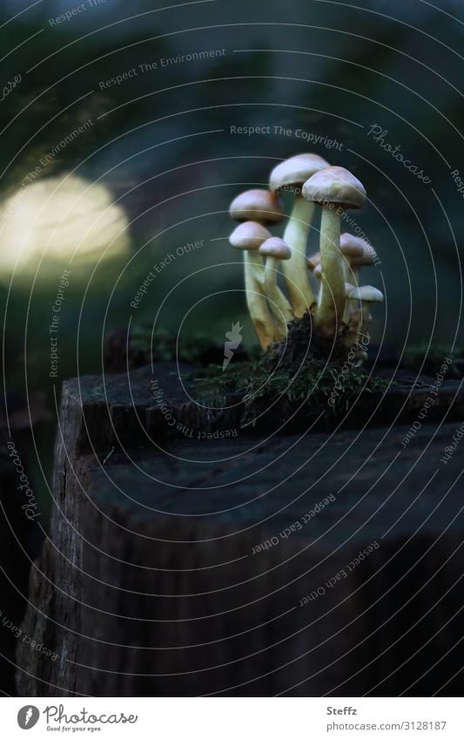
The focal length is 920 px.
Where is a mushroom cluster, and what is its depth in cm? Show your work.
Position in the image: (287, 253)
Opposite edges: (291, 157), (320, 336)
Size in pixels = √((320 - 291)² + (336 - 157)²) = 181 px
Physical size ≈ 7.7 cm
Depth = focal length × physical size / size in pixels = 920 × 7.7 / 181 = 39.1 cm
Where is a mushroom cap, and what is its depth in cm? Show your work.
Position in the image: (335, 188)
Opposite edges: (304, 184), (365, 193)
Size in pixels = √((365 - 304)² + (193 - 184)²) = 62 px
Physical size ≈ 2.3 cm
Depth = focal length × physical size / size in pixels = 920 × 2.3 / 62 = 34.1 cm
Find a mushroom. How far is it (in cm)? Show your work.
Position in the image: (329, 245)
Opposite edges: (329, 336), (334, 166)
Size in pixels = √((334 - 329)² + (336 - 166)²) = 170 px
Physical size ≈ 6.9 cm
Depth = focal length × physical size / size in pixels = 920 × 6.9 / 170 = 37.3 cm
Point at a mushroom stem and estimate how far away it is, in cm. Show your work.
Position in the image: (331, 274)
Opposite edges: (331, 204), (331, 335)
Size in pixels = 335 - 204 = 131 px
Physical size ≈ 5.4 cm
Depth = focal length × physical size / size in pixels = 920 × 5.4 / 131 = 37.9 cm
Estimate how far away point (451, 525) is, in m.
0.276
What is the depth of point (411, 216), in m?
0.457
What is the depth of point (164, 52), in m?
0.420
